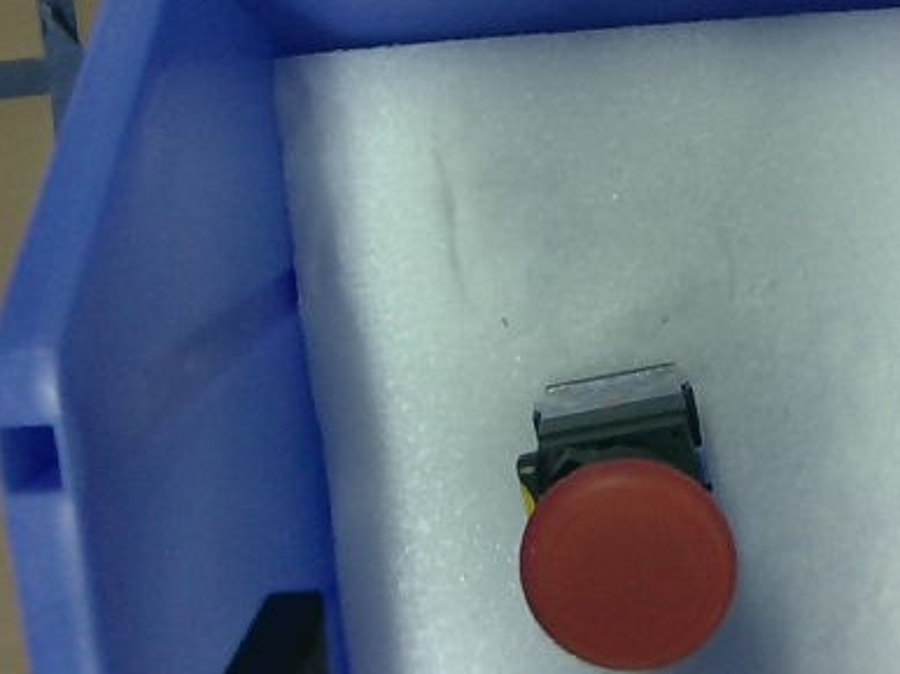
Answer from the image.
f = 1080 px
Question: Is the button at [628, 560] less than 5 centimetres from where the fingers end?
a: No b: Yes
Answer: b

